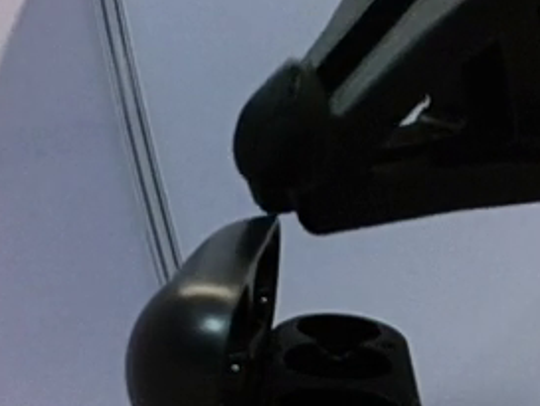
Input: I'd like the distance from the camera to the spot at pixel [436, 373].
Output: Estimated at 87.8 cm.
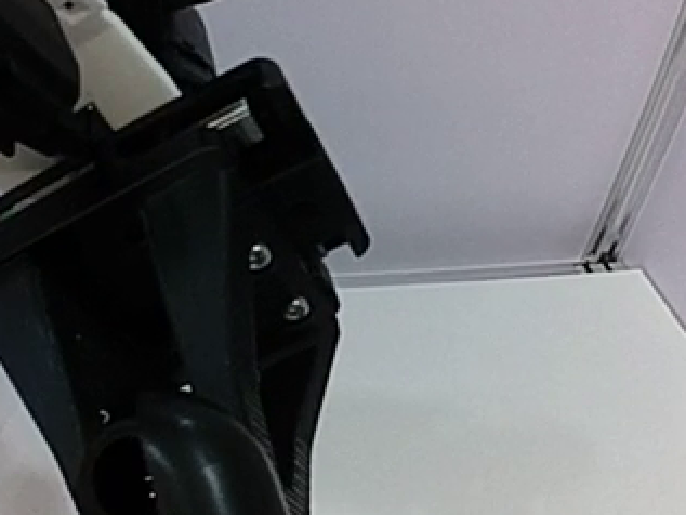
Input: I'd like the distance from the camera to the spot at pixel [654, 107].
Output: Estimated at 74.6 cm.
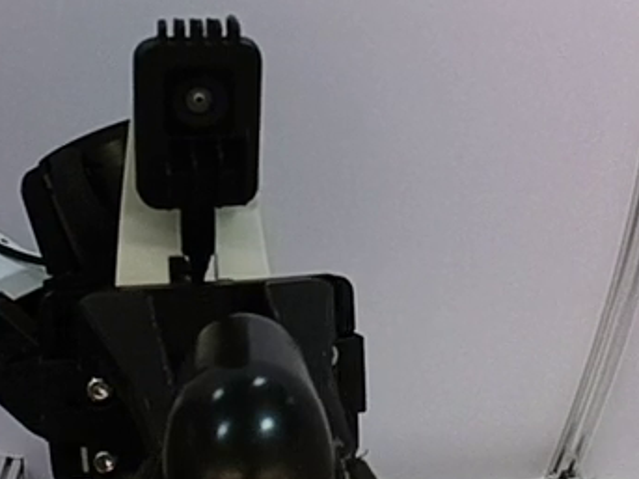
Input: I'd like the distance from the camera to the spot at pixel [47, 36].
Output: Estimated at 53.6 cm.
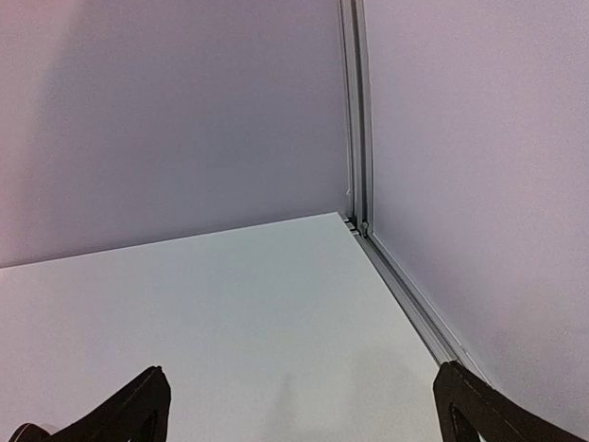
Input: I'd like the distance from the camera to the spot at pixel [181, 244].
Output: Estimated at 47.4 cm.
